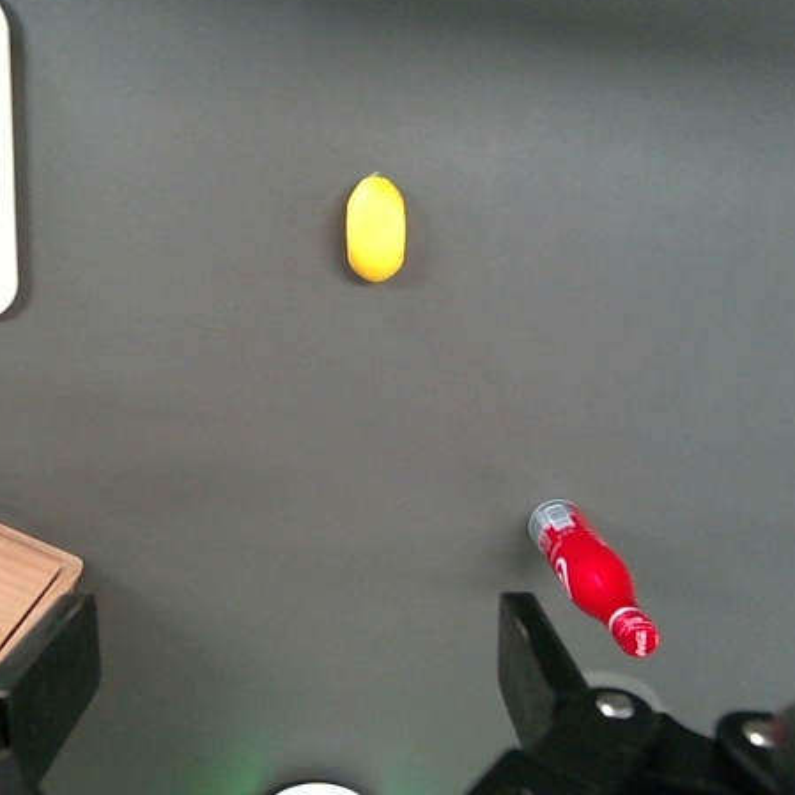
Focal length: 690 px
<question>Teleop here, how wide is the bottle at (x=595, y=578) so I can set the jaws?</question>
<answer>5.2cm</answer>
